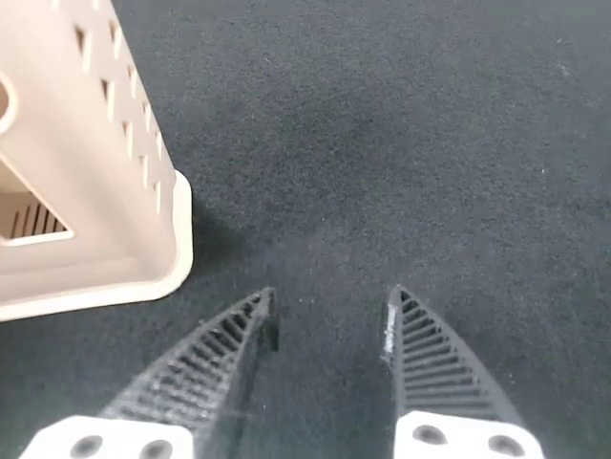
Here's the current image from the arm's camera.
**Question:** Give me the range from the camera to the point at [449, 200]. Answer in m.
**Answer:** 0.20 metres

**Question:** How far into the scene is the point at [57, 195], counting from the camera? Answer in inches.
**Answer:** 5 inches

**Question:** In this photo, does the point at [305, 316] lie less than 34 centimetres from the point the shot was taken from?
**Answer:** yes

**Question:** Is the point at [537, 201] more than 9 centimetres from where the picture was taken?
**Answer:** yes

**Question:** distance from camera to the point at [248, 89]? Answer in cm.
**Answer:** 24 centimetres

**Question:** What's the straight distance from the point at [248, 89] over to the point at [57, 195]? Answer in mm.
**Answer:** 139 millimetres

